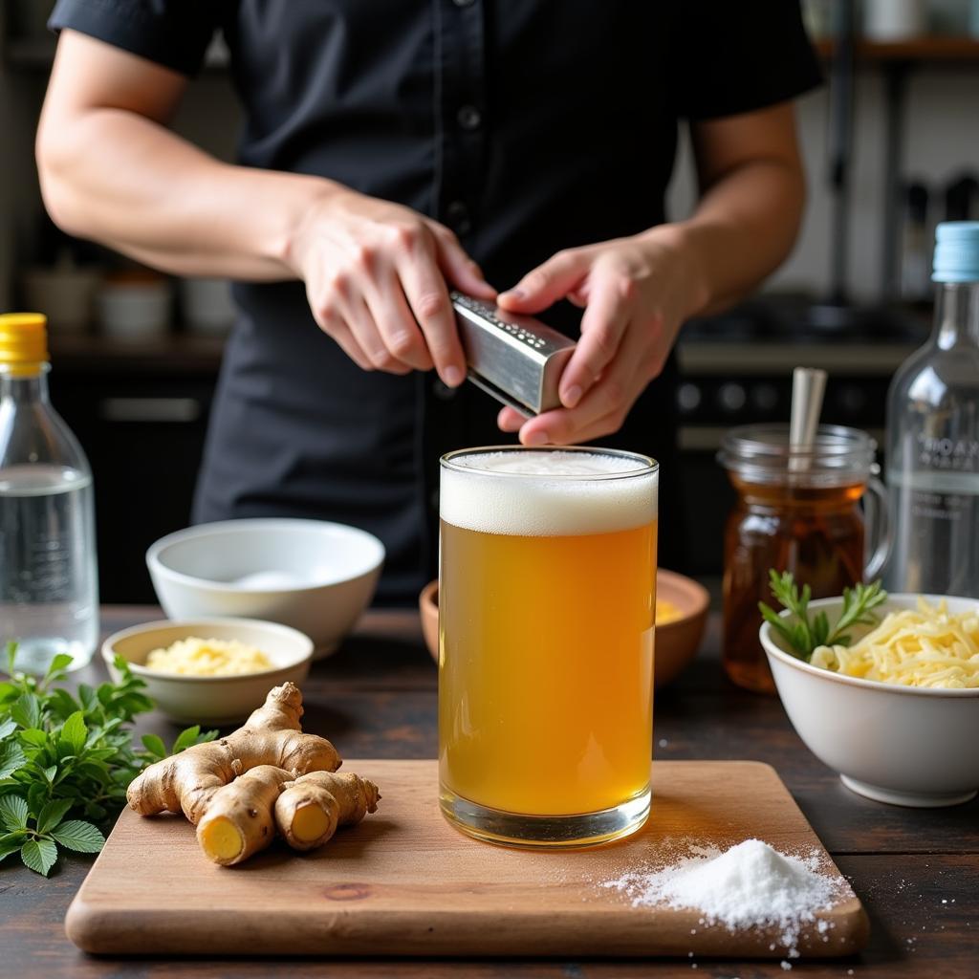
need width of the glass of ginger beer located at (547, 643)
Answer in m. 0.082 meters
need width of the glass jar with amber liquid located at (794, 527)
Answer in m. 0.077 meters
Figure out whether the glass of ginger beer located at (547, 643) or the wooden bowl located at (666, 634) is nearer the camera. the glass of ginger beer
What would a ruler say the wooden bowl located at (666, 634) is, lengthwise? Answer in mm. 137 millimeters
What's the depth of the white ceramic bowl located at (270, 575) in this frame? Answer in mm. 1069 millimeters
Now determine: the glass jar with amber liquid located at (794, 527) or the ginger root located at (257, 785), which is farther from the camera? the glass jar with amber liquid
